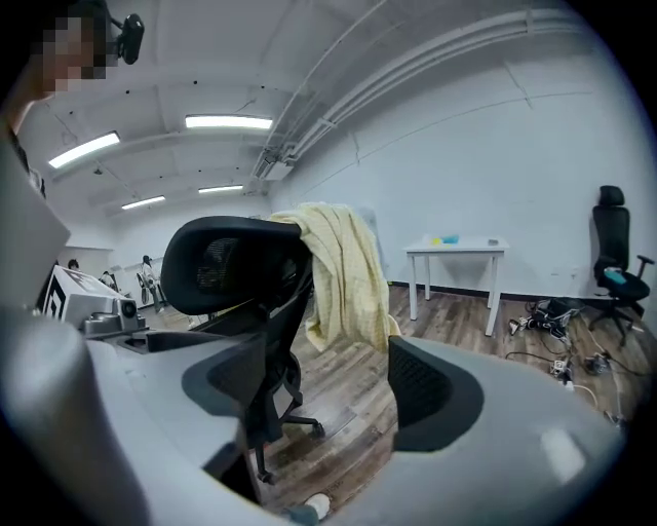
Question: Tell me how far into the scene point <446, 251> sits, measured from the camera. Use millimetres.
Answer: 1027 millimetres

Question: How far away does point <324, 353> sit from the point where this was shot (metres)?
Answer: 1.23 metres

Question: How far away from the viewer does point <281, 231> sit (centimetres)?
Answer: 18 centimetres

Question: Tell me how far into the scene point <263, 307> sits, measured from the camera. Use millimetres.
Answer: 249 millimetres

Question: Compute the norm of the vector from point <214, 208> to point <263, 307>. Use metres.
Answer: 5.57 metres

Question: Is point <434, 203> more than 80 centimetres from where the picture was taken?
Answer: yes

